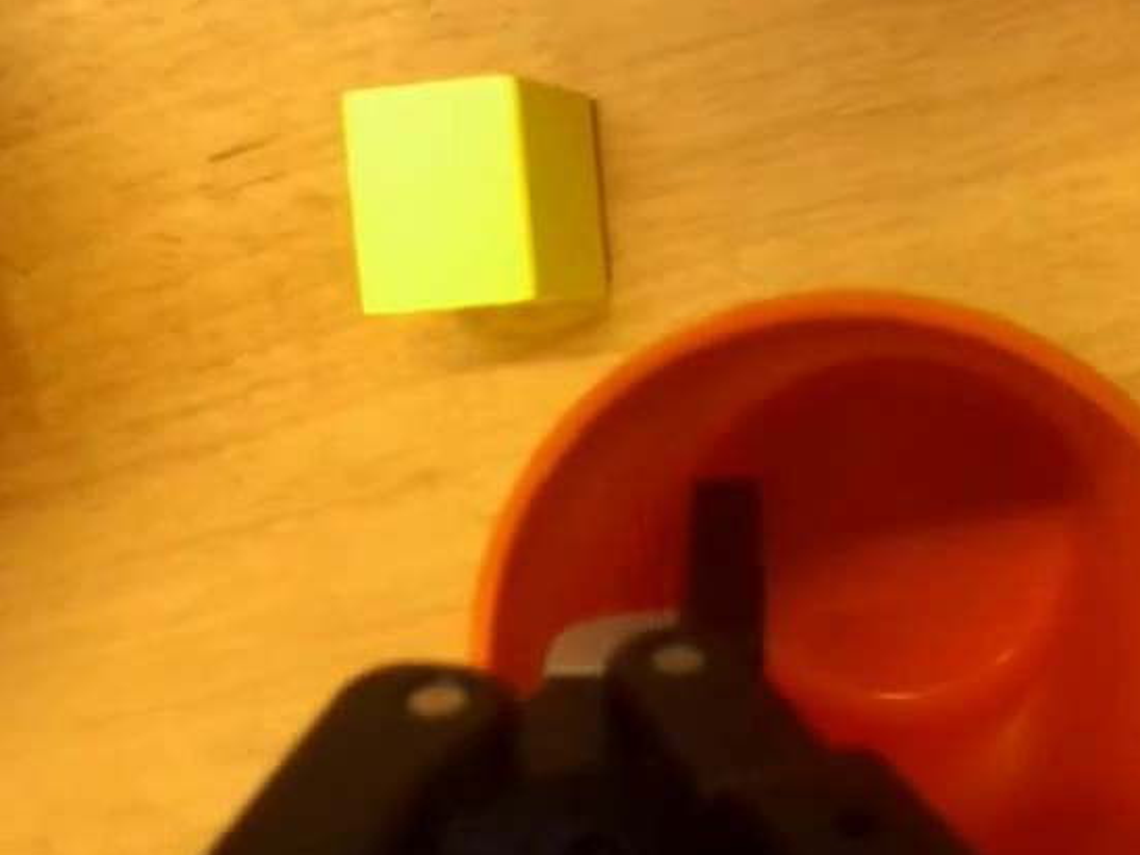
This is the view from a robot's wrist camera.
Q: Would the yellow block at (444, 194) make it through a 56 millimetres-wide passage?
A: yes
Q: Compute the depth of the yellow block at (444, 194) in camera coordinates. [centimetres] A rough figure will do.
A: approximately 23 centimetres
